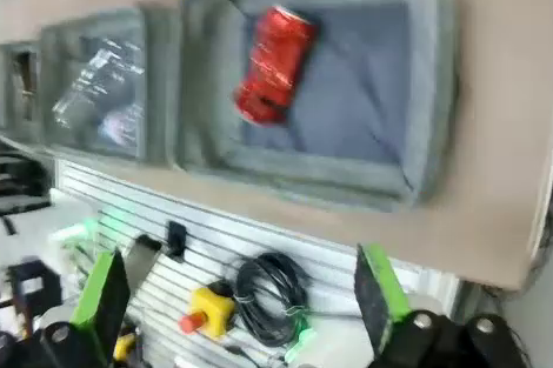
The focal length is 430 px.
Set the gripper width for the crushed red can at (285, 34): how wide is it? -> 5.2 centimetres.
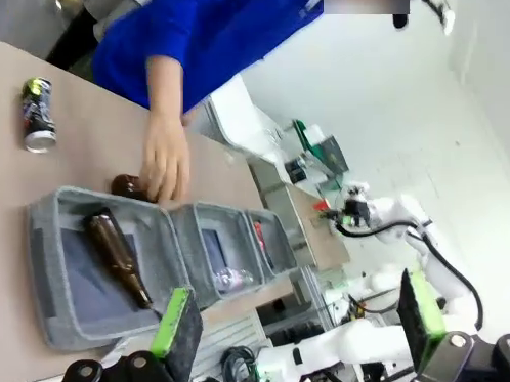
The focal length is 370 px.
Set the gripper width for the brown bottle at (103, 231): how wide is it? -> 5.1 centimetres.
